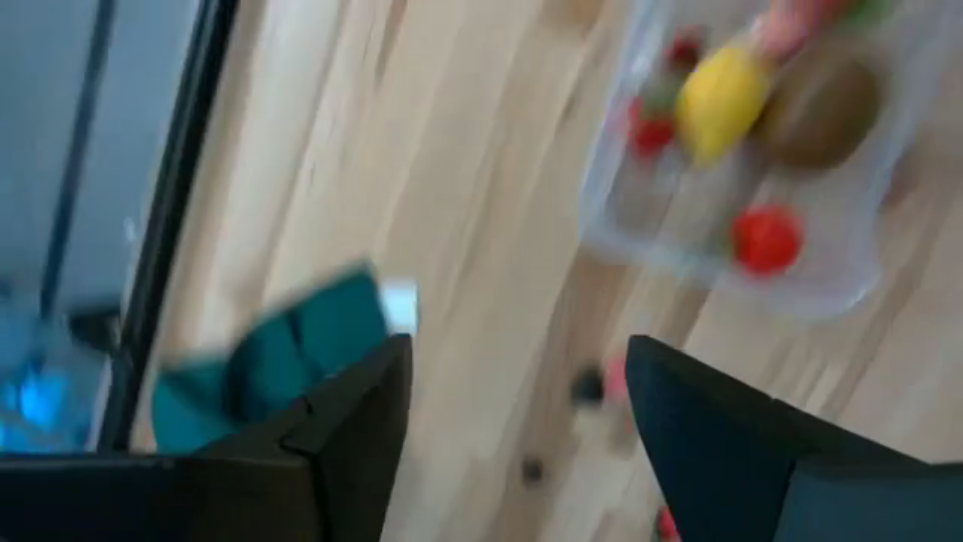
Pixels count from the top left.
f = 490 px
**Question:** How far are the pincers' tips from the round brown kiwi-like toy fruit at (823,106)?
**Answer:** 0.243 metres

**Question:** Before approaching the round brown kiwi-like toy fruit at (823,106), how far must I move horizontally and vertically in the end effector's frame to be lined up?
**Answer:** right 0.165 metres and up 0.052 metres

